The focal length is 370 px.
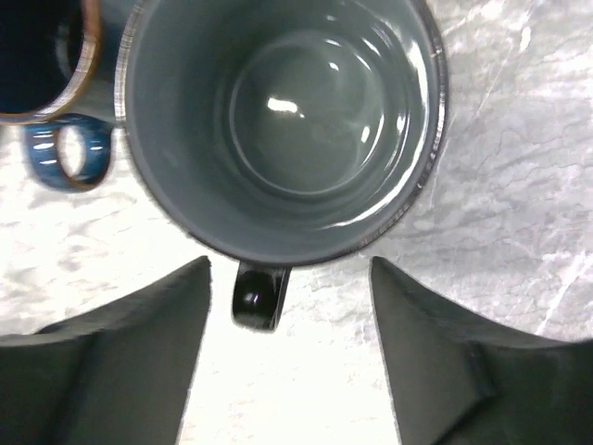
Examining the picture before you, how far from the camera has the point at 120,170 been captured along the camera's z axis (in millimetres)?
198

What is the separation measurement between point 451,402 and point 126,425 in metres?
0.07

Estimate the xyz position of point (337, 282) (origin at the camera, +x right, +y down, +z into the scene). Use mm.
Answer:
(19, 34, 201)

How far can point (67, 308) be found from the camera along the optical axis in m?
0.22

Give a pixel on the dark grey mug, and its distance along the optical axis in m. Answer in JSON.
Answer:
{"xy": [279, 121], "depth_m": 0.179}

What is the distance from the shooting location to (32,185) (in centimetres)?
20.6

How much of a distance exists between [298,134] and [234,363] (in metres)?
0.14

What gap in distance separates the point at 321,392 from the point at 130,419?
158 mm

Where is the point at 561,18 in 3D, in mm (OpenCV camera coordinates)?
(114, -89, 159)

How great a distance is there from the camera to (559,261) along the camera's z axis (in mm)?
185

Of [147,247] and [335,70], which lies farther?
[147,247]

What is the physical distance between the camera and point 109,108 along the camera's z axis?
0.13m

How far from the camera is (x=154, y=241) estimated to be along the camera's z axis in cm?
20.6

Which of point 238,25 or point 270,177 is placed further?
point 270,177

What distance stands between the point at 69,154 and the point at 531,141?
0.24 metres

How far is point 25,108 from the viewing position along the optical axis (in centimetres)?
12.0

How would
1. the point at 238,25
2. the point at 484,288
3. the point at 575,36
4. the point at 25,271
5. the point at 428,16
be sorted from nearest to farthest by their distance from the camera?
1. the point at 428,16
2. the point at 238,25
3. the point at 575,36
4. the point at 484,288
5. the point at 25,271

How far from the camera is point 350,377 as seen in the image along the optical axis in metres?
0.21
